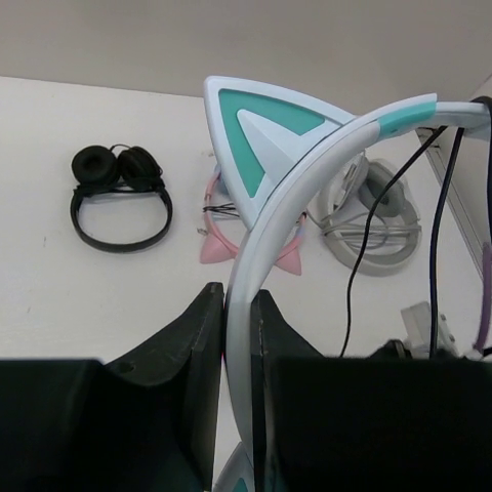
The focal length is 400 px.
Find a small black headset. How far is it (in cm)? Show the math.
Position in the image: (97, 171)
Edge pixels: (72, 198), (170, 198)
Apparent span = 170 − 72 = 98 px
Real span ≈ 14.4 cm
Distance from the camera = focal length × real span ÷ apparent span = 400 × 14.4 ÷ 98 = 58.8 cm
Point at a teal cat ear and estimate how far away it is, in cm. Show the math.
Position in the image: (264, 125)
Edge pixels: (205, 82), (294, 165)
Apparent span = √((294 − 205)² + (165 − 82)²) = 122 px
Real span ≈ 3.9 cm
Distance from the camera = focal length × real span ÷ apparent span = 400 × 3.9 ÷ 122 = 12.8 cm
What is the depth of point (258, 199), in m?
0.13
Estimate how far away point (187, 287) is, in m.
0.61
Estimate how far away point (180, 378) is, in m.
0.07
